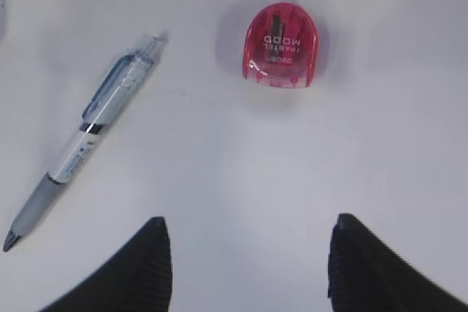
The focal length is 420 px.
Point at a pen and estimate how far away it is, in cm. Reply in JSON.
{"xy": [126, 76], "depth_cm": 22.1}
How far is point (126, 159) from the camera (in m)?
0.237
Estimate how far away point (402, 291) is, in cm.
7.9
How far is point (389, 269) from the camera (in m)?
0.087
